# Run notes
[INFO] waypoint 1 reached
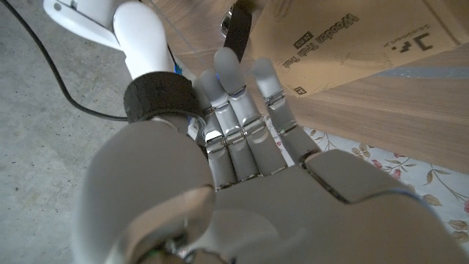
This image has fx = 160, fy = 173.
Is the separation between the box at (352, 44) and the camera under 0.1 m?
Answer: no
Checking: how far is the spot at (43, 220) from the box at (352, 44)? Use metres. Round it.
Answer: 1.07 m
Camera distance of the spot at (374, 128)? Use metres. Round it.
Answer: 0.38 m
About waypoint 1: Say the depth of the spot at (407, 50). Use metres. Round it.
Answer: 0.15 m
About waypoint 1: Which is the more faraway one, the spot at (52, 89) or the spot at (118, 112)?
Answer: the spot at (118, 112)
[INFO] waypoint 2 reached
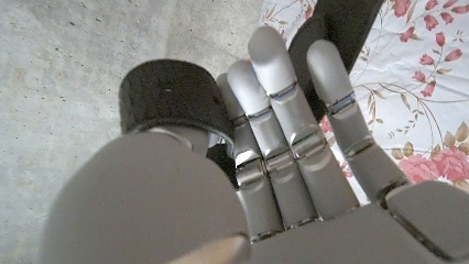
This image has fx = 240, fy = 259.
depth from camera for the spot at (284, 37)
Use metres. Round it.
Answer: 0.70 m
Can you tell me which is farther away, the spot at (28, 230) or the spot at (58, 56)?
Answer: the spot at (28, 230)
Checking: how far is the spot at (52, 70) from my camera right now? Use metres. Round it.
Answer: 0.73 m
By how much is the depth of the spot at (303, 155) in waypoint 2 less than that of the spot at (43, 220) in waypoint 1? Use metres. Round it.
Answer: 0.55 m
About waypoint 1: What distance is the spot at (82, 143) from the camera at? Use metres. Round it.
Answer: 0.66 m
